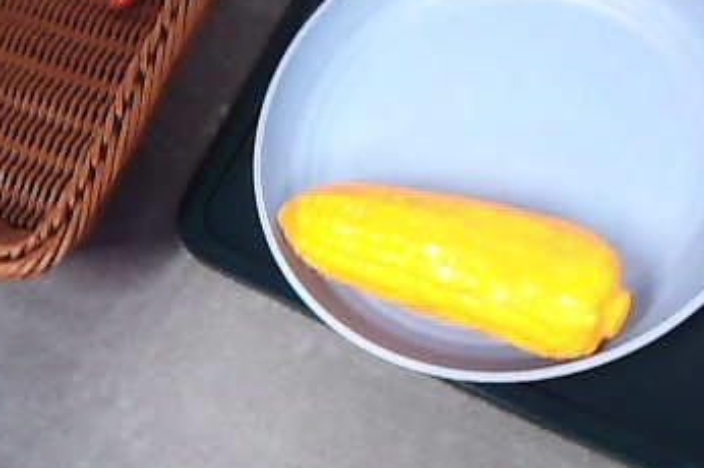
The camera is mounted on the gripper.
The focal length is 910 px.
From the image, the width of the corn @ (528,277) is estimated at 0.046 m.
